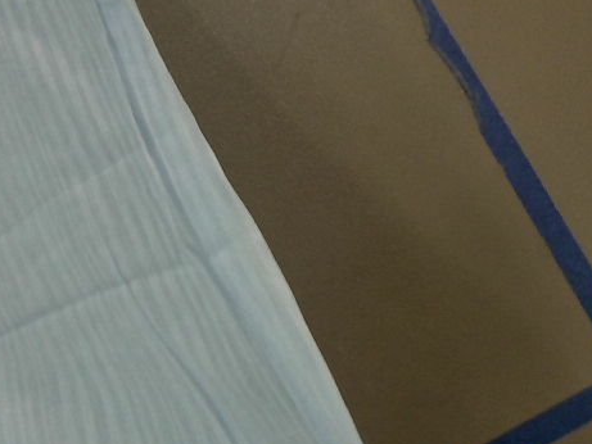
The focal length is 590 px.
Query: How far back from the lens is point (471,434)? A rough figure will do.
Result: Looking through the camera, point (471,434) is about 20 cm away.
Query: What's the depth of point (527,389) in this frame? A rough figure will do.
Result: The estimated depth of point (527,389) from the camera is 20 cm.
Query: depth of point (495,182)
A rough figure will do.
Result: Relative to the camera, point (495,182) sits at a depth of 21 cm.
Query: Point (351,412) — depth? A rough figure will do.
Result: The image puts point (351,412) at a depth of 21 cm.
